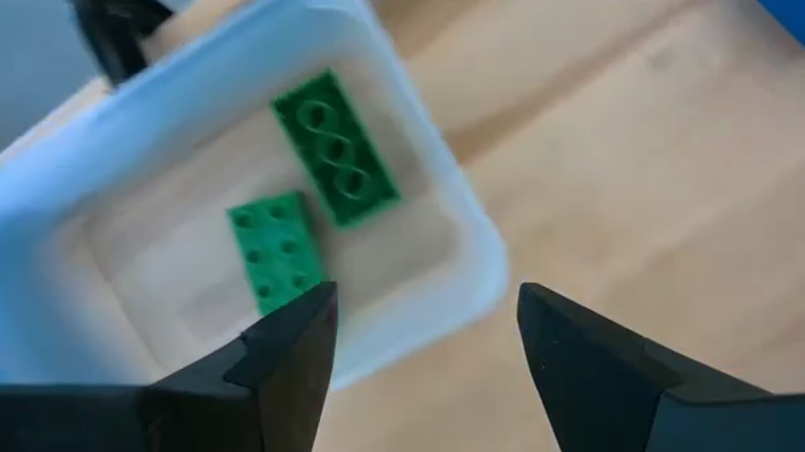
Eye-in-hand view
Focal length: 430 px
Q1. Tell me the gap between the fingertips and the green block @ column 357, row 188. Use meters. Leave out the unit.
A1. 0.095

